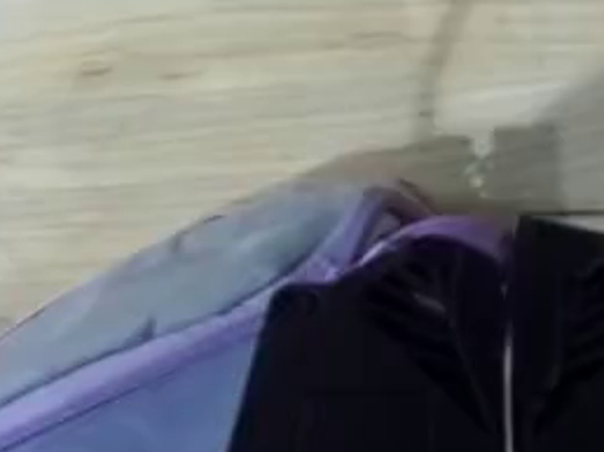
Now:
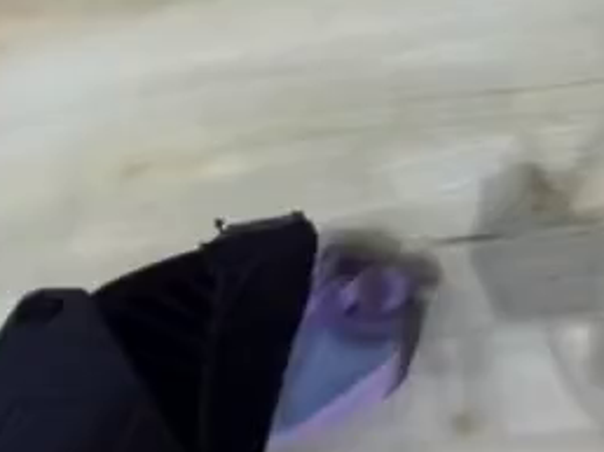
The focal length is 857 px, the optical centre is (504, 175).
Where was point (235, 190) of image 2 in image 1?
[245, 115]
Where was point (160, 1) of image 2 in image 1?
out of view
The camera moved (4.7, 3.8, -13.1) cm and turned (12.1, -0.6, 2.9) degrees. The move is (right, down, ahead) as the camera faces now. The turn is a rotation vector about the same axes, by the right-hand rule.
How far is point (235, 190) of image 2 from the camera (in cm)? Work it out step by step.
In image 1: (245, 115)
Lens distortion: small
Without the rotation = (245, 115) rotated by (-12.1, 0.6, -2.9) degrees = (254, 310)
Parallax in y = 310 - 190 = 120 px
Pixels from centre = 310 - 175 = 135 px
Depth = (focal length * move down - pixels from centre * move ahead) / parallax = (857 * 3.8 - 135 * (-13.1)) / 120 = (3256.6 - (-1768.5)) / 120 = 5025.1 / 120 = 41.9 cm
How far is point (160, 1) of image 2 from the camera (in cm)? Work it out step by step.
In image 1: out of view, so can't triangulate
Depth by eye: about 43.1 cm
